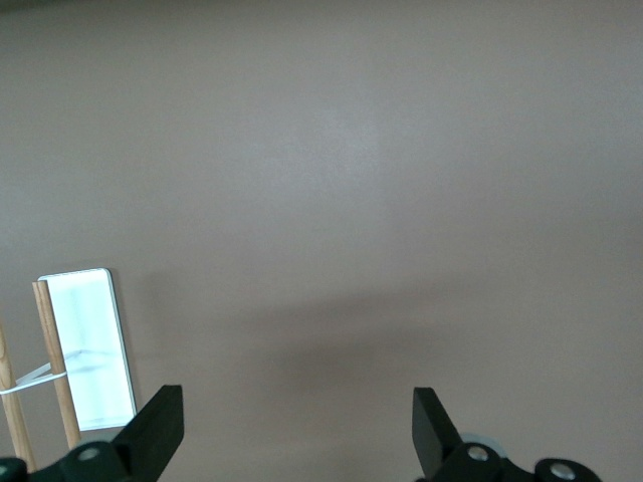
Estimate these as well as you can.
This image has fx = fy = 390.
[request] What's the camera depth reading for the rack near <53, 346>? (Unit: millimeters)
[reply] 493
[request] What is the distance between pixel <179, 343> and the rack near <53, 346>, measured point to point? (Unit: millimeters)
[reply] 154
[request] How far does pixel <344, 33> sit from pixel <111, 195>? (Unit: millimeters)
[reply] 395
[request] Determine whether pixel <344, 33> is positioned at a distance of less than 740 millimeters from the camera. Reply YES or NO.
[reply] YES
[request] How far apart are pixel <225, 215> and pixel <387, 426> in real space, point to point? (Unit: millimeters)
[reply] 387
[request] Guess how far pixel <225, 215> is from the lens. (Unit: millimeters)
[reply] 549
